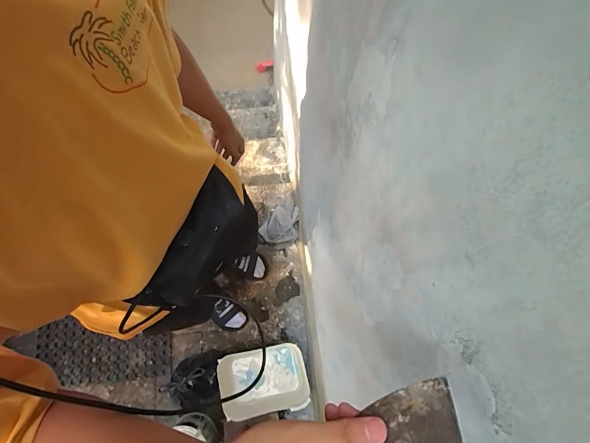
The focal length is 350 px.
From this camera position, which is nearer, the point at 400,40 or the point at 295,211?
the point at 400,40

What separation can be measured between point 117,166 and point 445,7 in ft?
0.850

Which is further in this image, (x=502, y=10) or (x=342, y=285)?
(x=342, y=285)

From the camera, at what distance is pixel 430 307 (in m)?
0.293

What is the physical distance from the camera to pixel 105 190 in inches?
10.32

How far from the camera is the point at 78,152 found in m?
0.229

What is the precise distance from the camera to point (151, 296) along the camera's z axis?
16.56 inches

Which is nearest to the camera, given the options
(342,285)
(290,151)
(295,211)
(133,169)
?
(133,169)

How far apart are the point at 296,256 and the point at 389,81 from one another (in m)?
1.170

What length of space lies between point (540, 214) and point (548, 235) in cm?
1.1

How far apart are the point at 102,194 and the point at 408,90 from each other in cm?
26.2

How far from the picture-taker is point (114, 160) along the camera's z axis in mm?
258

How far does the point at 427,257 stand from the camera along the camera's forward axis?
28.7 cm

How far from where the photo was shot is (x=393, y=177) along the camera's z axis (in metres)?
0.348

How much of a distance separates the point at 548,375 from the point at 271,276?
4.327ft

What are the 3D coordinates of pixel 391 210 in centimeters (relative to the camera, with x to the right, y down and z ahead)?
(10.0, -1.2, 36.3)

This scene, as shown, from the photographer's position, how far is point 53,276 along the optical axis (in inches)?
10.71

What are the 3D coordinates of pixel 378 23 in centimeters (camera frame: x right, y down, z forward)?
(8.4, -20.1, 35.7)

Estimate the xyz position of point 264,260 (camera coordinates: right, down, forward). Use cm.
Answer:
(-13.2, 16.8, 147.9)

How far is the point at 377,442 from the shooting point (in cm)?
23.6

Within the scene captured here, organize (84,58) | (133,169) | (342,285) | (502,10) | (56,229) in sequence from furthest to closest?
(342,285)
(133,169)
(56,229)
(84,58)
(502,10)

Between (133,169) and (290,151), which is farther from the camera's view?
(290,151)

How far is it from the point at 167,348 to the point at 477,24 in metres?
1.440
